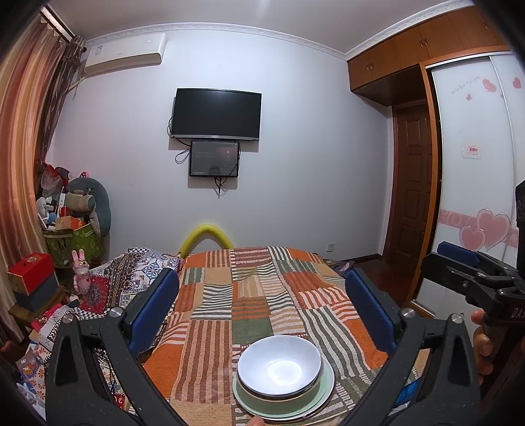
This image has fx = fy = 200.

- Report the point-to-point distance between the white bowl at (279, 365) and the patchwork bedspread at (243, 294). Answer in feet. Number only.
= 1.2
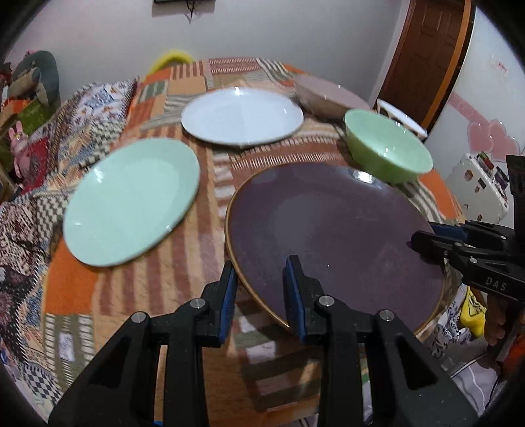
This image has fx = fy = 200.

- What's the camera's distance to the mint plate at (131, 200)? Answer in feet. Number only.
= 0.6
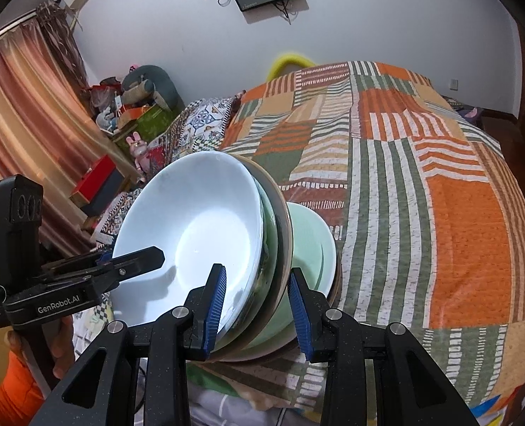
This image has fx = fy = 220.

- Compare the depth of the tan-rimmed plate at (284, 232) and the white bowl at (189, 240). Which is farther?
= white bowl
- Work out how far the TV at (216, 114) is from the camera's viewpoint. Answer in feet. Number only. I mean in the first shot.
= 4.8
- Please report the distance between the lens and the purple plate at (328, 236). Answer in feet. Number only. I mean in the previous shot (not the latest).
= 0.5
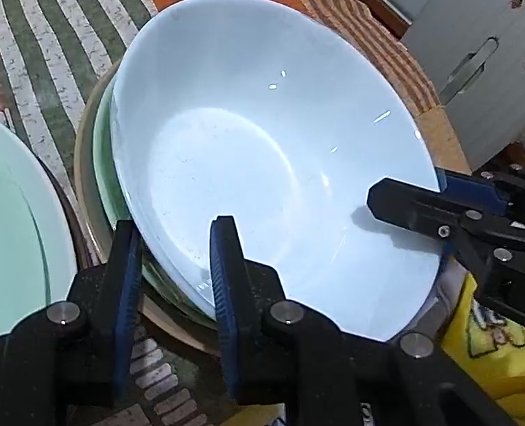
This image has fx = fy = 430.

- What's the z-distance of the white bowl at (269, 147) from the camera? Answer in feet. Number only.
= 0.7
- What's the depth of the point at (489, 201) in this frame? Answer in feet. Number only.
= 0.6
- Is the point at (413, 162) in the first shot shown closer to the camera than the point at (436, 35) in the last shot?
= No
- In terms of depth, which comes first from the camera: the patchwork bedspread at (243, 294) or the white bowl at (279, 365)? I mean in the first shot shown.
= white bowl
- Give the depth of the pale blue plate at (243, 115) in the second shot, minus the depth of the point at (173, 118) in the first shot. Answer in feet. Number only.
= -3.5
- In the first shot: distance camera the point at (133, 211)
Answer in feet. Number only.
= 4.8
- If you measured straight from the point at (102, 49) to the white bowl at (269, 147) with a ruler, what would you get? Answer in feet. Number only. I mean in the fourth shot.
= 0.4
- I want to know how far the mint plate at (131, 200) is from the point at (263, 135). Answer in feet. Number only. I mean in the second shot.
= 0.6
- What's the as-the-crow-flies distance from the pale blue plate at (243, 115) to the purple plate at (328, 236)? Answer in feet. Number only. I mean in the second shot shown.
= 0.8
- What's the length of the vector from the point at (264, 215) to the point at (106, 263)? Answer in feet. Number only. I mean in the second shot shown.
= 0.5
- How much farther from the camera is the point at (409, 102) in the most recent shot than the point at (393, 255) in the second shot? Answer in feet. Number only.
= 0.5
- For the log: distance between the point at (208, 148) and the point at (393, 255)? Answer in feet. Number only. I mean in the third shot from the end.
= 0.8
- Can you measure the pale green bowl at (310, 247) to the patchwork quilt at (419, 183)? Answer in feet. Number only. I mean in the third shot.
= 0.5
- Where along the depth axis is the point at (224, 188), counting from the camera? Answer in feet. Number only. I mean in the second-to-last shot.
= 0.5
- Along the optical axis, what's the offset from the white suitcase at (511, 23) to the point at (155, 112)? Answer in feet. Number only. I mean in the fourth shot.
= -1.7
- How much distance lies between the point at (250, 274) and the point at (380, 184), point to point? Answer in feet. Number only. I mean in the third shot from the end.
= 0.6
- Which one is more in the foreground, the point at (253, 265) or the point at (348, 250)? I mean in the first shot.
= point at (253, 265)
